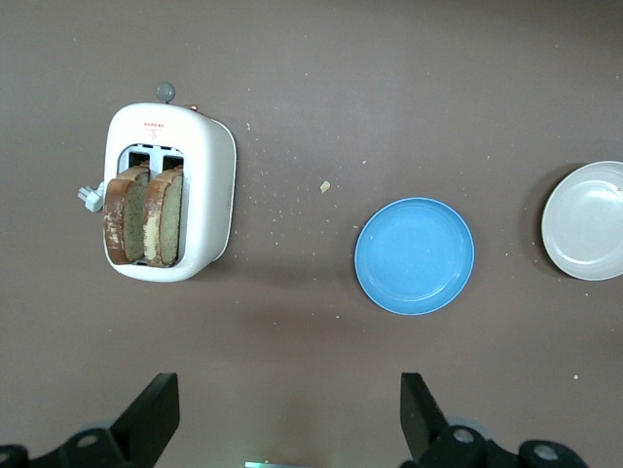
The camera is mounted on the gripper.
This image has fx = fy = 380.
Query: What's nearer the camera in this picture, the blue plate or the slice at 163,199?
Options: the slice | the blue plate
Result: the slice
Query: I'm curious how wide the blue plate is.
Options: 0.10 m | 0.20 m
Result: 0.20 m
Query: Now find how far the blue plate at 414,253 is from the slice at 163,199.
Options: 0.41 m | 0.22 m
Result: 0.41 m
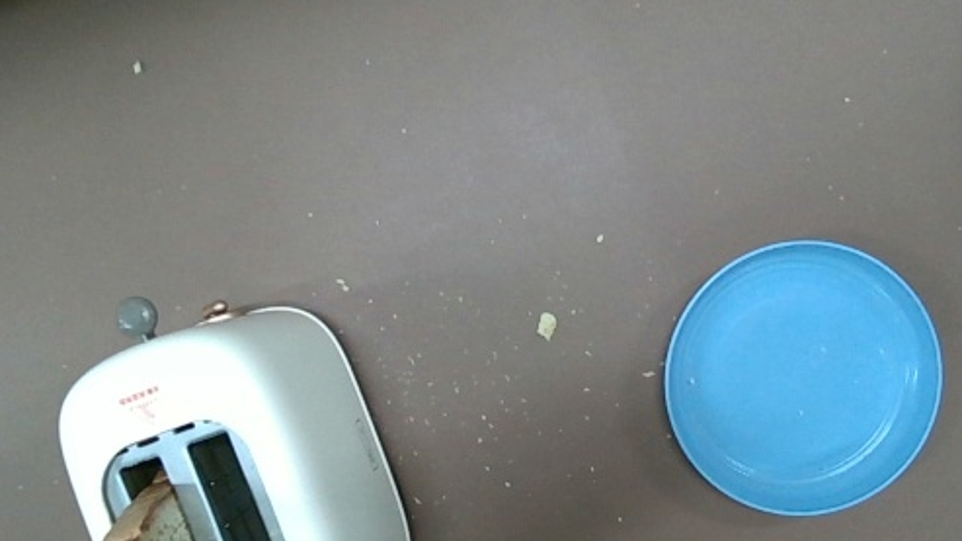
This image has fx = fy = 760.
Query: What's nearer the camera in this picture, the toaster or the blue plate?
Options: the toaster | the blue plate
Result: the toaster
Query: Now find how far the toaster at 244,405 is from the blue plate at 802,356.
Options: 1.07 m | 0.76 m | 0.39 m | 0.54 m
Result: 0.39 m
